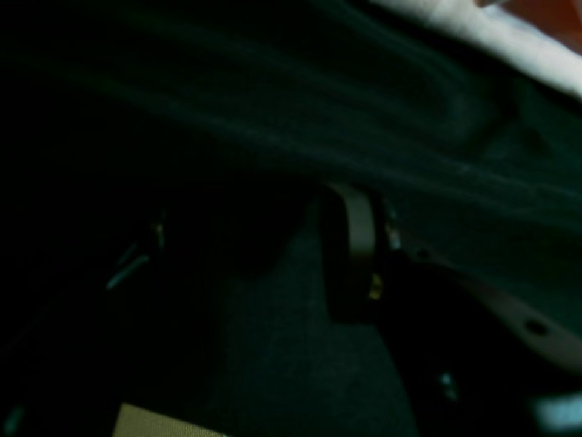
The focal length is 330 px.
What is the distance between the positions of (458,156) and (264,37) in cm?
9.4

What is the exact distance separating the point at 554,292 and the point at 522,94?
3.42 inches

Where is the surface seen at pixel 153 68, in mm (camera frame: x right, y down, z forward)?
(-54, -59, 126)

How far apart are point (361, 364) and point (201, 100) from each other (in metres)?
0.13

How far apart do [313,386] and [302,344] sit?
1.9 centimetres

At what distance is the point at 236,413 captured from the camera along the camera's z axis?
0.445 ft

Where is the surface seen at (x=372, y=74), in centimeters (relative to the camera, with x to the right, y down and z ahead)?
(3.3, -5.9, 13.7)

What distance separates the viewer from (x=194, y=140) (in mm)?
129

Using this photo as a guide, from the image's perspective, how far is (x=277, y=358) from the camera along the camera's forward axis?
0.449 ft

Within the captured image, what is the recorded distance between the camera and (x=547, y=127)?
0.15m

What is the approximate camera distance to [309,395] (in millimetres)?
139

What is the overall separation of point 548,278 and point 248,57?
159mm

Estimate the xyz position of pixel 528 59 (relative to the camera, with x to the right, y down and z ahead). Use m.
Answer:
(0.097, -0.065, 0.141)

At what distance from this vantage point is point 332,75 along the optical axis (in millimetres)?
135

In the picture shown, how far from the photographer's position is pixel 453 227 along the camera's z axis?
14.5 centimetres

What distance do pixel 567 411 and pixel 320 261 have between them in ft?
0.31

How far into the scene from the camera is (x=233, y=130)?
13.1cm

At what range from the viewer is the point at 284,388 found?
0.452 ft
